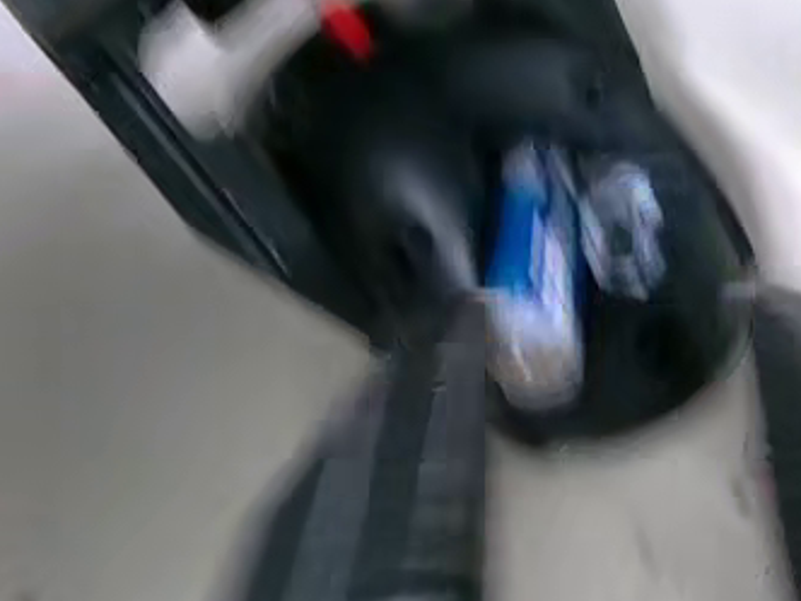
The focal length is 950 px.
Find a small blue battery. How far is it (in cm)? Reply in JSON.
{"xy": [536, 259], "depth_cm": 14.1}
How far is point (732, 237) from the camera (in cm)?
15.4
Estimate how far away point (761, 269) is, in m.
0.17
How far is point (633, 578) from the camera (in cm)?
14.4
